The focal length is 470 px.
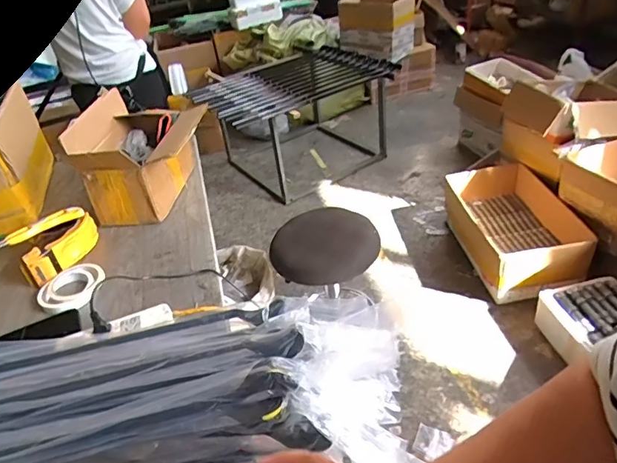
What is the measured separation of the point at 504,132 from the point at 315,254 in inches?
34.41

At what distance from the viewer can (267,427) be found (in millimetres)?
540

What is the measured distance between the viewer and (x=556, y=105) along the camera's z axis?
136.8 cm

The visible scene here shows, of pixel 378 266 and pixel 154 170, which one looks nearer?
pixel 154 170

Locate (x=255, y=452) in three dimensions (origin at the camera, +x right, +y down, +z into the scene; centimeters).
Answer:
(-6.0, 25.4, 54.5)

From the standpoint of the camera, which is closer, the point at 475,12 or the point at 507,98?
the point at 507,98

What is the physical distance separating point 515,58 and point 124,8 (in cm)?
124.8

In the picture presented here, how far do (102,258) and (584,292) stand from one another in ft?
4.106

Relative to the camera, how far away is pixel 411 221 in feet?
6.139

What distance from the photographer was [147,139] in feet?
3.365

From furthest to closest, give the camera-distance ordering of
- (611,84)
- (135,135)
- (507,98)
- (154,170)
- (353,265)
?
1. (507,98)
2. (611,84)
3. (353,265)
4. (135,135)
5. (154,170)

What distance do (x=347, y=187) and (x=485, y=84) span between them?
2.176 ft

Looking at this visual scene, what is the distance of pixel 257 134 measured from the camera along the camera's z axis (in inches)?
94.63

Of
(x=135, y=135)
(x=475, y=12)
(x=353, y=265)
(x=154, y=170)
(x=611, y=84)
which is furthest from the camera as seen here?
(x=475, y=12)

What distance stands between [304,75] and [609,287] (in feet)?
4.891

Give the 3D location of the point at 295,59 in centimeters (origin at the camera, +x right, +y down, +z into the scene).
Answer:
(-6.4, -82.4, 226.4)

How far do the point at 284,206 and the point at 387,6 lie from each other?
1032 millimetres

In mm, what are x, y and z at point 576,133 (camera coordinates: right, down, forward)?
(783, -286, 1374)

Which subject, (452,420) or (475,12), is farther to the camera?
(475,12)

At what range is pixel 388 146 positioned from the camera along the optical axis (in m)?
2.137

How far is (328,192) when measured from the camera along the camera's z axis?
2100 millimetres

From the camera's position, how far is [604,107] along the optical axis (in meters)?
1.330

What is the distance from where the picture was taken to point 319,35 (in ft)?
7.612
